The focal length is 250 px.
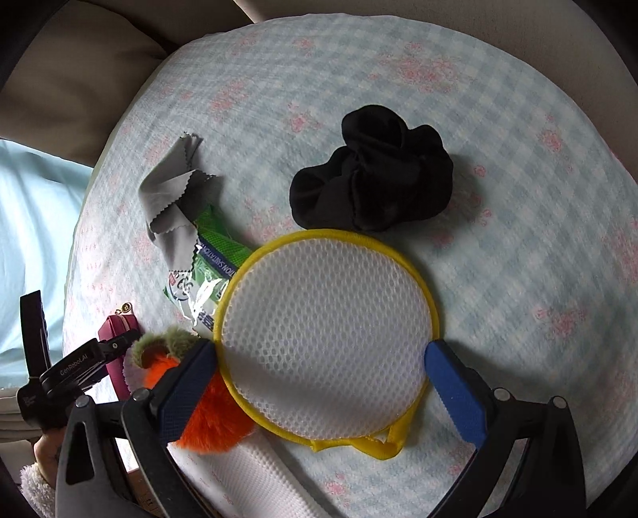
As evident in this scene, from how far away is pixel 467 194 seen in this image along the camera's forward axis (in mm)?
106

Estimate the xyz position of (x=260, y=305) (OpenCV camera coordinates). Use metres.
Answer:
(-0.026, 0.014, 0.105)

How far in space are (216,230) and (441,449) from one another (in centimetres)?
19.4

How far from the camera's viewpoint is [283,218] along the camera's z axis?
0.145m

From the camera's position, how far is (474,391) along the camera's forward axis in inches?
2.60

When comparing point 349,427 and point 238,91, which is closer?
point 349,427

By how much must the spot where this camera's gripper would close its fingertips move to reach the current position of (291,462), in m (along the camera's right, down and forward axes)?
(-0.022, 0.100, 0.007)

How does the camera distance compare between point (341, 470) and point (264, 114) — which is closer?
point (341, 470)

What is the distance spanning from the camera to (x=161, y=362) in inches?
4.51

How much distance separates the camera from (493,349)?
0.318 ft

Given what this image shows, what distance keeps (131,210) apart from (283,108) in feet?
0.739

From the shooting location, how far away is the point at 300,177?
0.364 feet

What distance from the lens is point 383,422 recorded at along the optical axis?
10.4 centimetres

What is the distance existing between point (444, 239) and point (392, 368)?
6.8cm

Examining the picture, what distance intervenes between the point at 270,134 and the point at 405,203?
11.8 centimetres

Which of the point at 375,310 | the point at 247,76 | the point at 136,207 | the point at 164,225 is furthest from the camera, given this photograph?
the point at 136,207

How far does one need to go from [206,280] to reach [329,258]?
72 mm

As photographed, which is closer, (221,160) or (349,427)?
(349,427)

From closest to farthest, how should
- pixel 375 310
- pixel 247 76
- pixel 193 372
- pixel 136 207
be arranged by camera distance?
pixel 193 372 < pixel 375 310 < pixel 247 76 < pixel 136 207

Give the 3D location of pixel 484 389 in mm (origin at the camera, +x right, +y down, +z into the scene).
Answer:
(59, 42, 65)

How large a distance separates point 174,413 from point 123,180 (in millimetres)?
353

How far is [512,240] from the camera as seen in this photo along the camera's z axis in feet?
0.315

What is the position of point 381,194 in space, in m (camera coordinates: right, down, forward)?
(0.024, -0.030, 0.090)

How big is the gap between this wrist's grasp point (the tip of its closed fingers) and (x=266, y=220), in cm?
8.1

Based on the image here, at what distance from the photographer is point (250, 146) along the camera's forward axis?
15.9 centimetres

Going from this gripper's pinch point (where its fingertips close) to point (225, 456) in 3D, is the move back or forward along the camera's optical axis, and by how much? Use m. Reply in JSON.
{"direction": "forward", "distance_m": 0.022}

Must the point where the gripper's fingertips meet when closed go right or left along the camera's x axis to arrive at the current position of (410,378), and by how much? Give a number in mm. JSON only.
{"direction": "right", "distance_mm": 42}
